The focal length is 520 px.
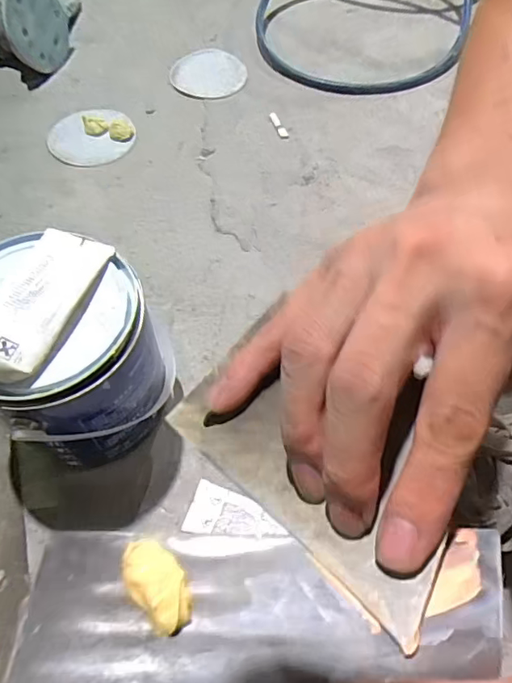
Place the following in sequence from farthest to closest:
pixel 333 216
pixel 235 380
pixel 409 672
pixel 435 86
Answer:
1. pixel 435 86
2. pixel 333 216
3. pixel 235 380
4. pixel 409 672

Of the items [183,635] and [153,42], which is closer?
[183,635]

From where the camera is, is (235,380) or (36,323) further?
(36,323)

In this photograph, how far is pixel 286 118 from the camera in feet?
2.428

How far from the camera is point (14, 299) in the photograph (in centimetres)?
36.4

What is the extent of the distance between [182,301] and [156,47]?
49.2cm

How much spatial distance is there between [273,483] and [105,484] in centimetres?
32.7

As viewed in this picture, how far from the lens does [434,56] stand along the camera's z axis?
0.815m

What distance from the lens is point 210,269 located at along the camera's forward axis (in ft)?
1.984

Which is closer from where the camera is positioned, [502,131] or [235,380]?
[235,380]

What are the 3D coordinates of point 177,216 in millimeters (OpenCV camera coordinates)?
(-98, -156, 648)

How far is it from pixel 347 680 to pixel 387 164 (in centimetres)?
66.2

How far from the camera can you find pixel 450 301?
0.158 metres

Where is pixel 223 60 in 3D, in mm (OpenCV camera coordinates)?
(-51, -436, 804)

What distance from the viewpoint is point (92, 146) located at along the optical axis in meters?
0.695

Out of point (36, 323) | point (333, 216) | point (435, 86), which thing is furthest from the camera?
point (435, 86)

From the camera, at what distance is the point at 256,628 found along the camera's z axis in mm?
152

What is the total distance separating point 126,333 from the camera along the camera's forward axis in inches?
14.57

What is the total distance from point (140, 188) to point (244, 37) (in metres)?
0.365

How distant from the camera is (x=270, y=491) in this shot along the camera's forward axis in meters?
0.184

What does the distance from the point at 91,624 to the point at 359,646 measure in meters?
0.078

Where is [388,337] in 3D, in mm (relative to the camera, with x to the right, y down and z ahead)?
(38, -1, 149)

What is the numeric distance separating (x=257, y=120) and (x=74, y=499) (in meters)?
0.558
